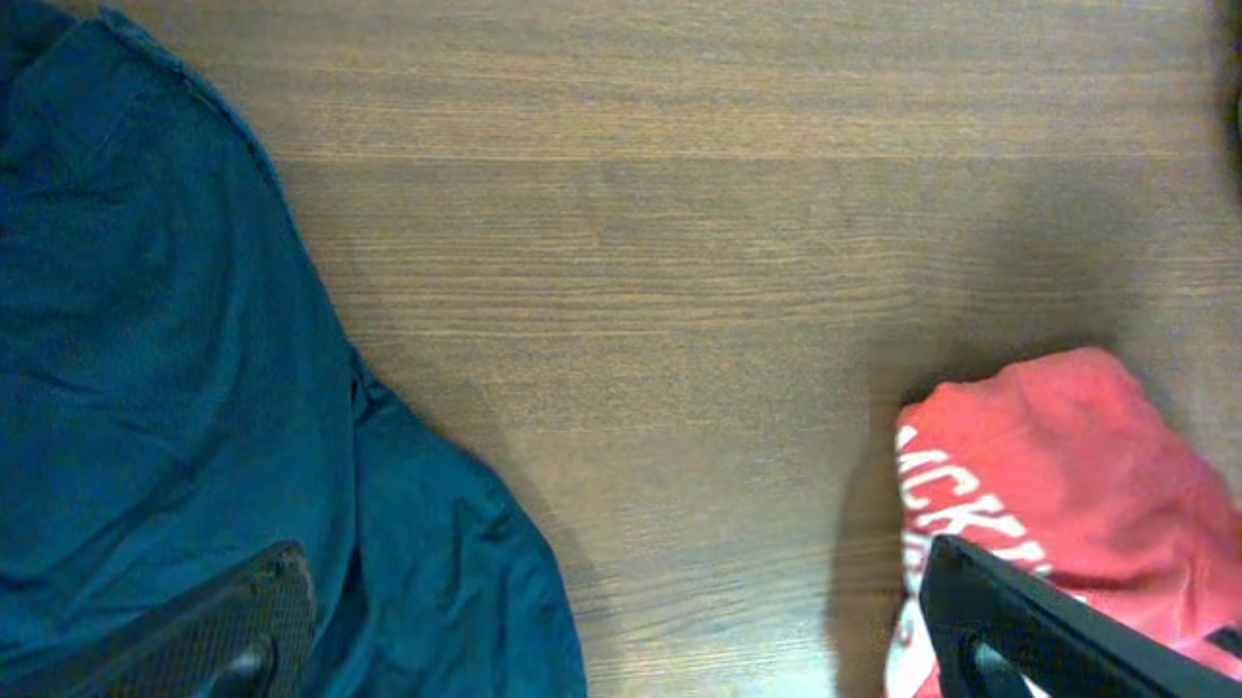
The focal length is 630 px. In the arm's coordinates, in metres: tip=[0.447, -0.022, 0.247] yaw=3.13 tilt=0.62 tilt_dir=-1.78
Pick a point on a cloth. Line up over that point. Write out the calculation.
Cloth: at (1050, 472)
Where the gripper would land: (556, 481)
Error right in the picture ≈ 0.257 m
Error up in the picture ≈ 0.007 m
Picture right, in the arm's axes = (cos(yaw), sin(yaw)) = (cos(3.13), sin(3.13)) = (-1.000, 0.012)
Picture up, in the arm's axes = (-sin(yaw), cos(yaw)) = (-0.012, -1.000)
Move = error right × picture right + error up × picture up = 0.257 × (-1.000, 0.012) + 0.007 × (-0.012, -1.000) = (-0.257, -0.004) m
Target = tip + move = (0.447, -0.022) + (-0.257, -0.004) = (0.190, -0.026) m
Length of the move = √((-0.257)² + (-0.004)²) = 0.257 m
Already lined up (within 0.02 m)? 0.257 ≥ 0.02, so no
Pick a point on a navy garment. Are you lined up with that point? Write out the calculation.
Navy garment: at (208, 437)
Where the gripper would land: (556, 481)
Error right in the picture ≈ -0.170 m
Error up in the picture ≈ 0.022 m
Picture right, in the arm's axes = (cos(yaw), sin(yaw)) = (cos(3.13), sin(3.13)) = (-1.000, 0.012)
Picture up, in the arm's axes = (-sin(yaw), cos(yaw)) = (-0.012, -1.000)
Move = error right × picture right + error up × picture up = -0.170 × (-1.000, 0.012) + 0.022 × (-0.012, -1.000) = (0.170, -0.024) m
Target = tip + move = (0.447, -0.022) + (0.170, -0.024) = (0.617, -0.046) m
Length of the move = √(0.170² + (-0.024)²) = 0.172 m
Lined up (within 0.02 m)? 0.172 ≥ 0.02, so no
